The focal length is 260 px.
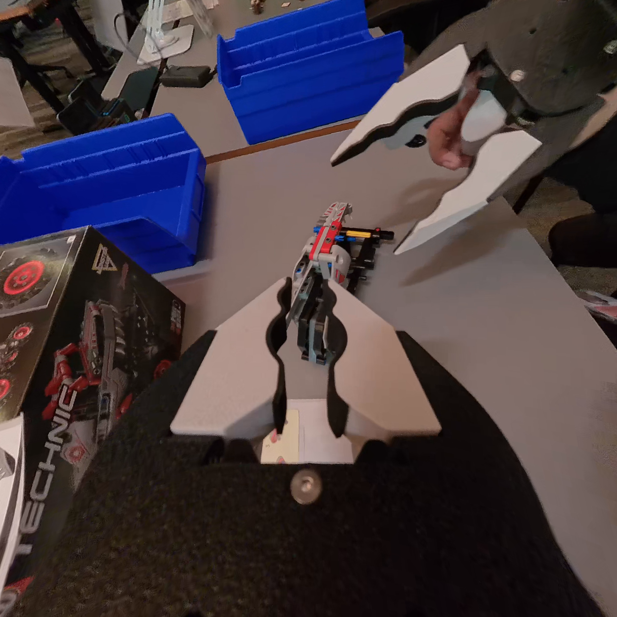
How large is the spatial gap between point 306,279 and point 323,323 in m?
0.044

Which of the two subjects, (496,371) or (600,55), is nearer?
(600,55)

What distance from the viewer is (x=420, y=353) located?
0.087 m

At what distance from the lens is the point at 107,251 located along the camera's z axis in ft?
0.752

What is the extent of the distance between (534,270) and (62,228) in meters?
0.710

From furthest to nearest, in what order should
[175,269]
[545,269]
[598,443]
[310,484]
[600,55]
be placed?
1. [175,269]
2. [545,269]
3. [598,443]
4. [600,55]
5. [310,484]

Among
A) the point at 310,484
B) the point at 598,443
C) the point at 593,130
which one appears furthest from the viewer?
the point at 598,443

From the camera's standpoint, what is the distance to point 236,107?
0.424m

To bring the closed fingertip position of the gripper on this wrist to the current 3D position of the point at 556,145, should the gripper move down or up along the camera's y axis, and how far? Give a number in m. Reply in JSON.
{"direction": "up", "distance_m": 0.083}

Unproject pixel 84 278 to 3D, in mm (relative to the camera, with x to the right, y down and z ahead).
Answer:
(-175, -23, 202)

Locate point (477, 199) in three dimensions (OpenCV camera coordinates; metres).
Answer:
(0.111, -0.072, 0.170)

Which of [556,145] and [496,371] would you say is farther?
[496,371]

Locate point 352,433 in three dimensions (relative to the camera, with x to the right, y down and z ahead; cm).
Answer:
(1.2, 3.5, 7.2)

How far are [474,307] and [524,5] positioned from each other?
221 millimetres

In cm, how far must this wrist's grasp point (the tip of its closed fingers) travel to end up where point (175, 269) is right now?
29.4

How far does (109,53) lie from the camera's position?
9.781ft

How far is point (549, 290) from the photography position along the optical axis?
0.890 ft

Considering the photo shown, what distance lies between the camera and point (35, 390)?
15.6 centimetres

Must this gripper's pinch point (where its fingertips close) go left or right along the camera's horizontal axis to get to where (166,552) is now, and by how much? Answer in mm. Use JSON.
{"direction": "left", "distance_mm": 23}

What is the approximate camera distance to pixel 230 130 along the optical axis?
522 mm

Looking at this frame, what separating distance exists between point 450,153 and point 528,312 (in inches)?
6.96

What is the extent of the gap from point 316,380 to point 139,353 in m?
0.171

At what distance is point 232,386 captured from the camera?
75mm

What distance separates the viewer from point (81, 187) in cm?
44.0

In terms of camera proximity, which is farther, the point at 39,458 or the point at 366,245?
the point at 366,245

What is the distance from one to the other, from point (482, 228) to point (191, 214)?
1.229 feet

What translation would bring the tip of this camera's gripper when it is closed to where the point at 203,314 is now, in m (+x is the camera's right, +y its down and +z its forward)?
(-0.133, 0.022, 0.176)
